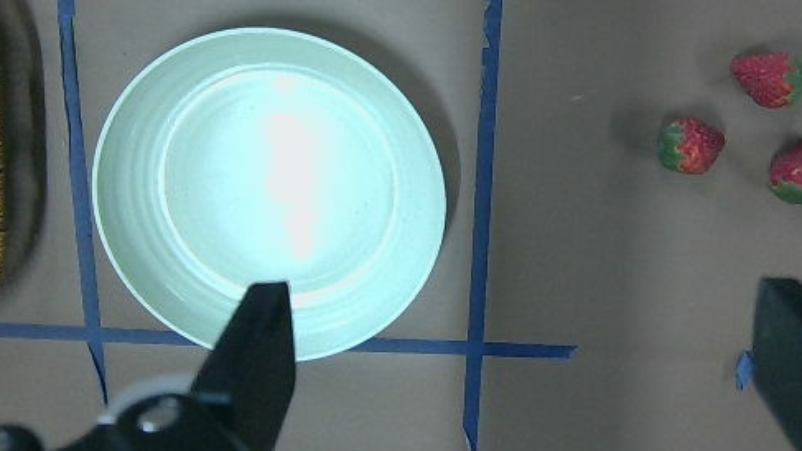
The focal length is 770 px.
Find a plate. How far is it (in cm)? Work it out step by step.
Position in the image: (261, 155)
Endpoints: (95, 167), (444, 216)
Size in the image = √((444 − 95)² + (216 − 167)²) = 352 px
Physical size ≈ 19.6 cm
Distance = focal length × physical size ÷ size in the image = 770 × 19.6 ÷ 352 = 42.9 cm
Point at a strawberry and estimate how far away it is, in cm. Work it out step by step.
Position in the image: (689, 144)
Endpoints: (660, 132), (713, 159)
Size in the image = √((713 − 660)² + (159 − 132)²) = 59 px
Physical size ≈ 3.2 cm
Distance = focal length × physical size ÷ size in the image = 770 × 3.2 ÷ 59 = 41.8 cm
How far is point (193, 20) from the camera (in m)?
0.429
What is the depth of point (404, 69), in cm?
43.6
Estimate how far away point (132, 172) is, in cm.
43.6
